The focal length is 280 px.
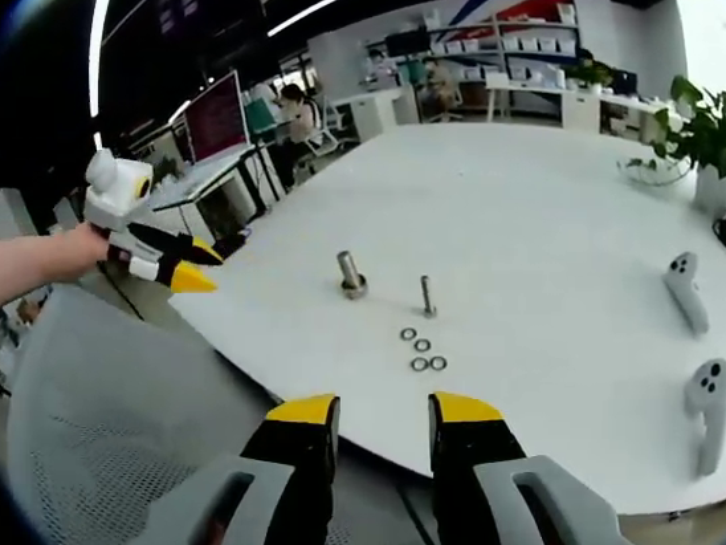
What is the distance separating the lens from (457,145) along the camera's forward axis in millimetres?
783

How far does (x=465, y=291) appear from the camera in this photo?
0.342 m

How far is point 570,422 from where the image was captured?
0.178 meters

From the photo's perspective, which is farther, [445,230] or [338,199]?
[338,199]

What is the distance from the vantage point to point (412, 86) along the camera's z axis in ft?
10.745

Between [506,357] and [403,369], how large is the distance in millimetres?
111

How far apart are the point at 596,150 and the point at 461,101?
14.133 feet

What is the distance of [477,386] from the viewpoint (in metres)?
0.244

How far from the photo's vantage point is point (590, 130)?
1.731 meters

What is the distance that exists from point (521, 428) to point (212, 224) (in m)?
2.549

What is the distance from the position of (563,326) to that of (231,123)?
89.4cm

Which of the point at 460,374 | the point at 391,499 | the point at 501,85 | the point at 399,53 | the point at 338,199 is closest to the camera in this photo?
the point at 391,499

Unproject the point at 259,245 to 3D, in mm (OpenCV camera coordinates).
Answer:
(-233, -59, 597)

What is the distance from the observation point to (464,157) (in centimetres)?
69.2

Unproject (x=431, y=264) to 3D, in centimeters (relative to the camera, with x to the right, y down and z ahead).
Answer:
(9.9, -1.2, 39.8)

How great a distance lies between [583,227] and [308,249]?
50.3cm

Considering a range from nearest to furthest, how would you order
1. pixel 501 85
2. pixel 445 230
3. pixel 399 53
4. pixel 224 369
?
pixel 224 369
pixel 445 230
pixel 501 85
pixel 399 53

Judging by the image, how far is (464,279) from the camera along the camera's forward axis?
0.359m

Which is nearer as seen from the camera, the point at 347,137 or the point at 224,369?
the point at 224,369

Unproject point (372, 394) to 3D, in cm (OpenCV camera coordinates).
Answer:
(1.0, 12.6, 27.0)

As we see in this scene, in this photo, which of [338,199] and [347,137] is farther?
[347,137]

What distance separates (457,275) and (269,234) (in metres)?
0.441

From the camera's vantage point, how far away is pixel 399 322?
0.335m
